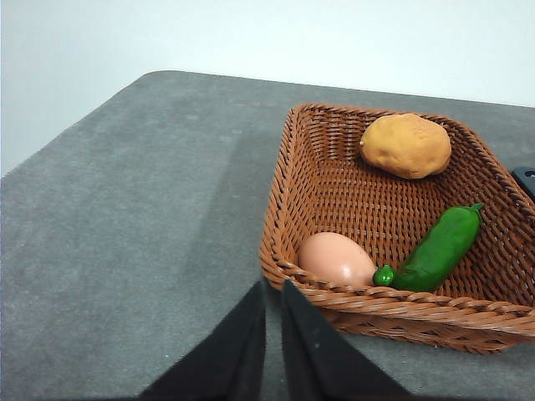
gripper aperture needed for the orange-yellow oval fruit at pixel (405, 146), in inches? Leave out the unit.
2.4
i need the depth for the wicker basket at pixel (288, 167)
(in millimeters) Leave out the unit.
304
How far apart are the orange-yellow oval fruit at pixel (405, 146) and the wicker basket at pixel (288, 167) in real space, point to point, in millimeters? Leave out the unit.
133
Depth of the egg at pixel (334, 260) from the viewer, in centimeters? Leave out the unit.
23.9
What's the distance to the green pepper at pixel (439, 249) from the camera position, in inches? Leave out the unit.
10.6
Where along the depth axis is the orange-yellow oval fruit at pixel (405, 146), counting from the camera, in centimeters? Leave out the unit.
36.6
